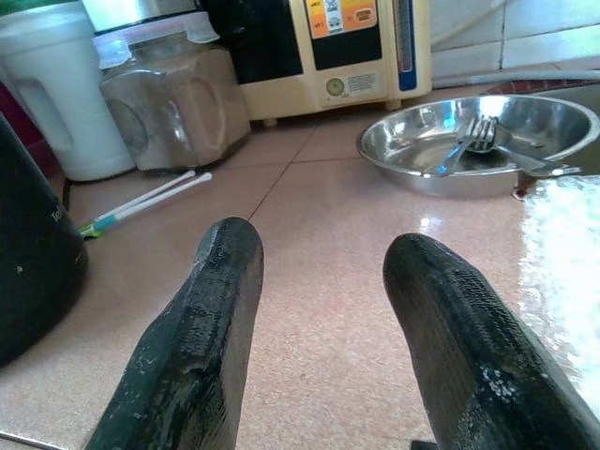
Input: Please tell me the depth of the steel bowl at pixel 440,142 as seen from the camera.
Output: 33.2 centimetres
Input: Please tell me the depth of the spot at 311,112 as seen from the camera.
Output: 44.5 centimetres
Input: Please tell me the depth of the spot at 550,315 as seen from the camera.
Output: 14.2 centimetres
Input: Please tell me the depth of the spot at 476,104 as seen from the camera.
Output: 33.6 centimetres
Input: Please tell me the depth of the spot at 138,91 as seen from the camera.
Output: 36.8 centimetres
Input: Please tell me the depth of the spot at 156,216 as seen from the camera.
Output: 34.5 centimetres
